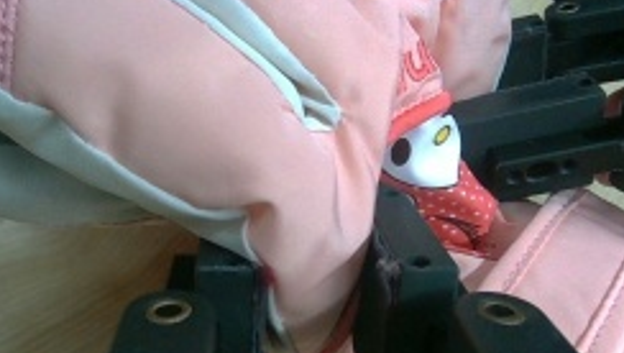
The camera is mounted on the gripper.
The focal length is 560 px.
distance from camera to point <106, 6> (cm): 6.5
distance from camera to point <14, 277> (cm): 14.9
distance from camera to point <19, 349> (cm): 14.1
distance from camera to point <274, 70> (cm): 7.6
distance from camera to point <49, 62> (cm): 6.3
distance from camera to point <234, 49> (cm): 7.2
